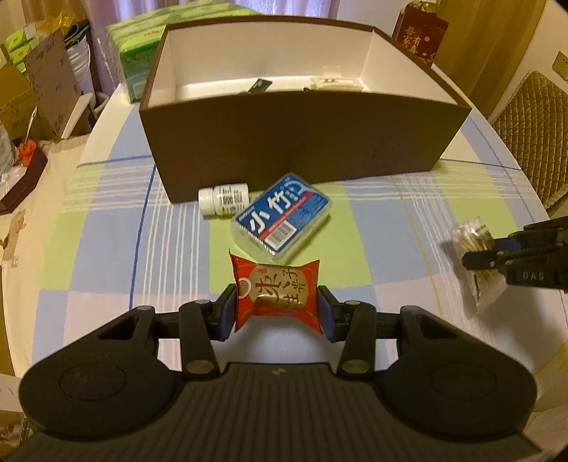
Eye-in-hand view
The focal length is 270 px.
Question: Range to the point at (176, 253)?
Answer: approx. 9.0 in

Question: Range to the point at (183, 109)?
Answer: approx. 6.5 in

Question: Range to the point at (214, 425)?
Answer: approx. 1.6 in

